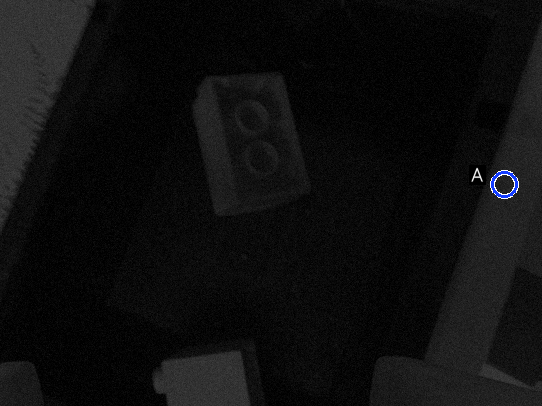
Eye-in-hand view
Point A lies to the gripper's right.
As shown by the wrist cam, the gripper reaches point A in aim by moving up.
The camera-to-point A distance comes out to 12 centimetres.
